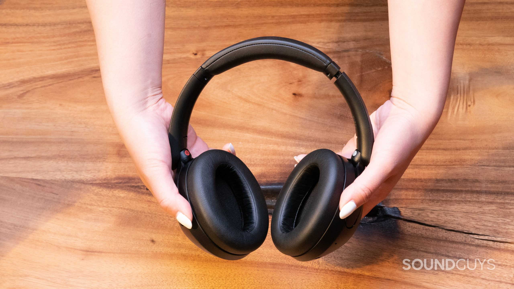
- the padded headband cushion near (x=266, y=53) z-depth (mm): 451
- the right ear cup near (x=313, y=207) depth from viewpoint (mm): 413
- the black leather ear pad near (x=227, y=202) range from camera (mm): 460
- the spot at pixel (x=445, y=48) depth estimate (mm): 469
